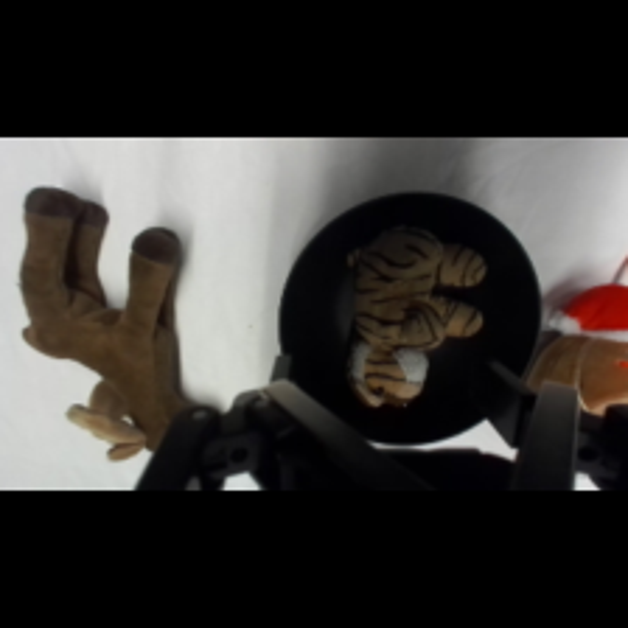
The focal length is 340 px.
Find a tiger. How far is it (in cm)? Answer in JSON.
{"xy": [405, 326], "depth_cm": 21.9}
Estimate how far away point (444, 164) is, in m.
0.257
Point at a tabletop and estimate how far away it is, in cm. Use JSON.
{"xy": [225, 183], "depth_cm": 26.4}
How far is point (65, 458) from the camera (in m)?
0.330
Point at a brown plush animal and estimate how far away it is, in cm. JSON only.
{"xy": [105, 315], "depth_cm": 25.3}
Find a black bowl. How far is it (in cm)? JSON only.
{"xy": [312, 287], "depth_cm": 24.7}
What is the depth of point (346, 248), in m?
0.242
